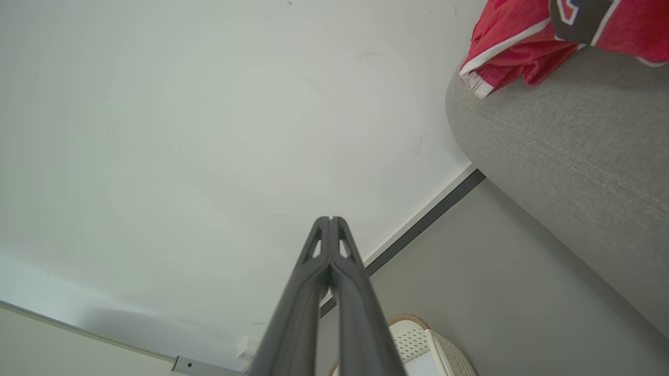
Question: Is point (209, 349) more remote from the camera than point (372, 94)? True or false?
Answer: True

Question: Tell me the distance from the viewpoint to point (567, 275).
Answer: 41.9 centimeters

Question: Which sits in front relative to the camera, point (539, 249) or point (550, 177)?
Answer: Point (550, 177)

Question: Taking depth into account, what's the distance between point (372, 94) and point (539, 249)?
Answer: 44.6 centimeters

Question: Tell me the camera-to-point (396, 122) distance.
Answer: 56.7 centimeters

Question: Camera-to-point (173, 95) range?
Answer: 51.0 centimeters

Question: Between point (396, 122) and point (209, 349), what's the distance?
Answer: 111.3 centimeters

